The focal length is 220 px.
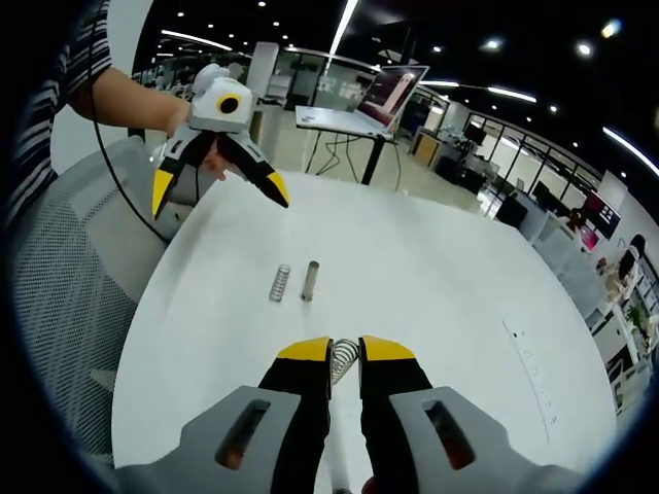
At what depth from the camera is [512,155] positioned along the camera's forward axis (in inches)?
156.02

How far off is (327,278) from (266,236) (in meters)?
0.122

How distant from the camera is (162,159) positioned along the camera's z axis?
155mm

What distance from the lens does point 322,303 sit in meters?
0.264

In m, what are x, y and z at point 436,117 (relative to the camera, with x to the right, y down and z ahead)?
(2.698, -3.501, 4.922)

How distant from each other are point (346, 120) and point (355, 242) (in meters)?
0.441

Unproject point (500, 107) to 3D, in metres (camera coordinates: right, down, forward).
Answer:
(4.110, -3.456, 3.560)

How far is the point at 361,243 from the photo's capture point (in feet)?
1.262

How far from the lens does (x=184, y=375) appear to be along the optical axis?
0.141 metres

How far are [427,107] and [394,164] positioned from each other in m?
2.608

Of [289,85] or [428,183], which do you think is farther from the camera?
[289,85]

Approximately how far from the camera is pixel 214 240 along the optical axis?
0.293 m

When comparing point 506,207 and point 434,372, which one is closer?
point 434,372

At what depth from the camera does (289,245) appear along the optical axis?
33.1cm

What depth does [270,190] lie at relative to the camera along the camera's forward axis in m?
0.254

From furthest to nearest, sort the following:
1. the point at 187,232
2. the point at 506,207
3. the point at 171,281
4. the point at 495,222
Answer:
the point at 506,207
the point at 495,222
the point at 187,232
the point at 171,281

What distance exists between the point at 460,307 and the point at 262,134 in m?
2.111

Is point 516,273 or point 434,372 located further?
point 516,273

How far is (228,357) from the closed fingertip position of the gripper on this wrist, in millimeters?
135

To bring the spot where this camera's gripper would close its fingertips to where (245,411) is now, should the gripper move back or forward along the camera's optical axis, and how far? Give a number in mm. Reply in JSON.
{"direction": "back", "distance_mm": 79}

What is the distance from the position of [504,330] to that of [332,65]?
241.29 inches

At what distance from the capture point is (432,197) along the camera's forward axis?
3253 mm

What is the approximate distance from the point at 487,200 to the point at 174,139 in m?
5.801

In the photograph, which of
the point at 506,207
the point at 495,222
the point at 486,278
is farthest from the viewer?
the point at 506,207

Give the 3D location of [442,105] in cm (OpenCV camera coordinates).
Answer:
(290.9, -389.8, 476.1)

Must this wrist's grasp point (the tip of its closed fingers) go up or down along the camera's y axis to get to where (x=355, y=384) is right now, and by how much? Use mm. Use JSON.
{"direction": "down", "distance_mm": 83}

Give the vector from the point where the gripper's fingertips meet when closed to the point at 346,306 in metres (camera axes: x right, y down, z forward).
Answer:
(0.005, 0.018, 0.144)
